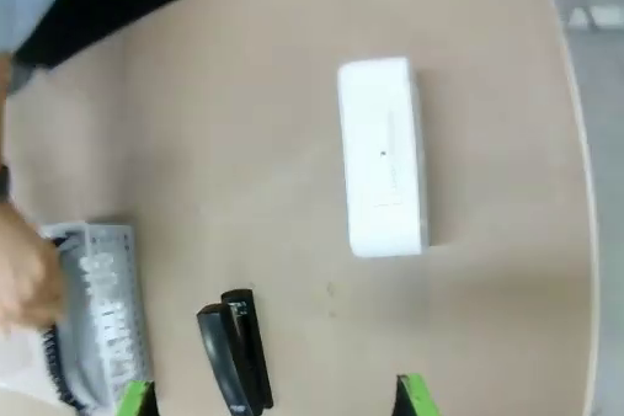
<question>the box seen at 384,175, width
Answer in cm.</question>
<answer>Close to 5.3 cm.</answer>
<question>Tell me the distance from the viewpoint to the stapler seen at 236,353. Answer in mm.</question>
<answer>Close to 387 mm.</answer>
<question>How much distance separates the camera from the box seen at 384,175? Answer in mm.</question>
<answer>Its depth is about 275 mm.</answer>
